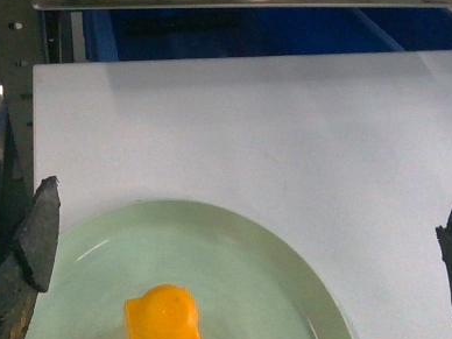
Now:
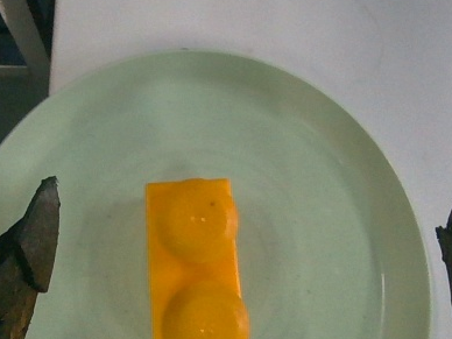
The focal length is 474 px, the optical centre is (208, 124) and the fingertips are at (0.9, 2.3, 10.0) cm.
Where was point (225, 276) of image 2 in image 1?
out of view
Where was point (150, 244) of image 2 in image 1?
out of view
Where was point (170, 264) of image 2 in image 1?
out of view
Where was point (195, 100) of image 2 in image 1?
[152, 240]
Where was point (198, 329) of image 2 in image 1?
out of view
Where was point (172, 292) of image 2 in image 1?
out of view
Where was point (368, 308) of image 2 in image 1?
out of view
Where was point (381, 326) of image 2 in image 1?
out of view
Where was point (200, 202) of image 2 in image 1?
[167, 299]
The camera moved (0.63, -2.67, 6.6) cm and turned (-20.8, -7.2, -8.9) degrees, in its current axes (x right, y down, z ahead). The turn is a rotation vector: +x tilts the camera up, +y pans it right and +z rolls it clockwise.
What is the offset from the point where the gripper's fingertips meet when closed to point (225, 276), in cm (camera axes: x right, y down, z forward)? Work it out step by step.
In image 1: out of view, so can't triangulate
Depth by eye ≈ 14.8 cm
Right of the camera = (x - centre x) · depth / focal length = (225 - 208) · 14.8 / 474 = 0.5 cm
Down from the camera = (y - centre y) · depth / focal length = (276 - 124) · 14.8 / 474 = 4.7 cm
From the fingertips = (right, down, depth) - fingertips = (0.5, 4.7, 14.8) - (0.9, 2.3, 10.0) = (-0.4, 2.4, 4.8) cm
Between the fingers? no
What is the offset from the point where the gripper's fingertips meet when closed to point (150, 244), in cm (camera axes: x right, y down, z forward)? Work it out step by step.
In image 1: out of view, so can't triangulate
Depth by eye ≈ 14.9 cm
Right of the camera = (x - centre x) · depth / focal length = (150 - 208) · 14.9 / 474 = -1.8 cm
Down from the camera = (y - centre y) · depth / focal length = (244 - 124) · 14.9 / 474 = 3.8 cm
From the fingertips = (right, down, depth) - fingertips = (-1.8, 3.8, 14.9) - (0.9, 2.3, 10.0) = (-2.7, 1.5, 4.9) cm
Between the fingers? no
